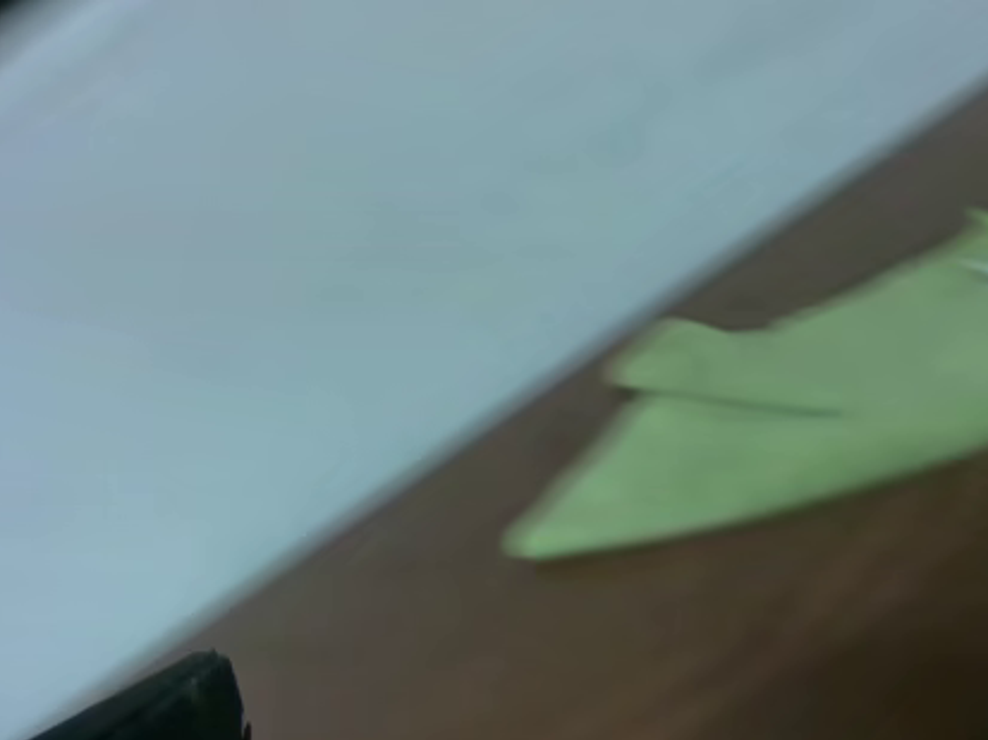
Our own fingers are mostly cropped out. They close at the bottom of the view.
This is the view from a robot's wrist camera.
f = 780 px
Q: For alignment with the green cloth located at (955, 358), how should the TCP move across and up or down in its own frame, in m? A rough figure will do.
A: 0.17 right, then 0.06 down
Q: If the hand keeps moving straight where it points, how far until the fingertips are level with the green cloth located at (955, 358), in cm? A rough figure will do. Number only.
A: 29
